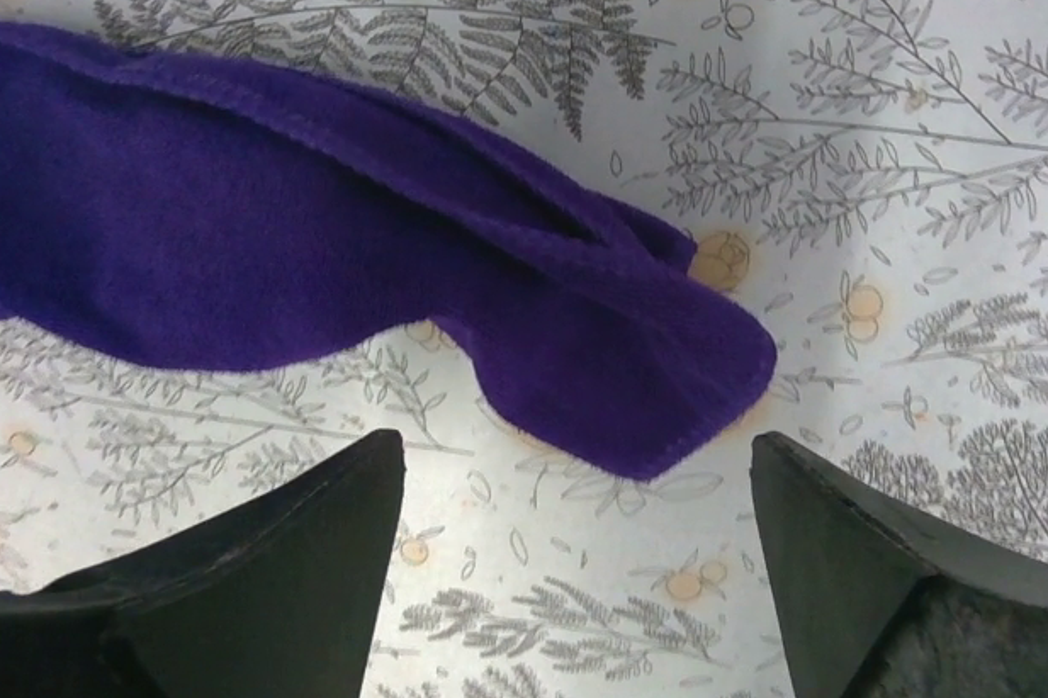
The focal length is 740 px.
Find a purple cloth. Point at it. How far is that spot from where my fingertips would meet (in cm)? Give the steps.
Where the fingertips would meet: pixel (574, 443), depth ≈ 14.9 cm
Purple cloth: pixel (219, 213), depth ≈ 18.1 cm
Forward = object depth − fingertip depth = 18.1 − 14.9 = 3.2 cm
Right of the fingertips ≈ -8.8 cm
Down from the fingertips ≈ -5.3 cm
Straight-line distance = √(forward² + right² + down²) = √(3.2² + (-8.8)² + (-5.3)²) = 10.8 cm
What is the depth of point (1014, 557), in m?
0.083
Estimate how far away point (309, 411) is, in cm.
22.8
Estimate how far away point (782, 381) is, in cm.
21.8
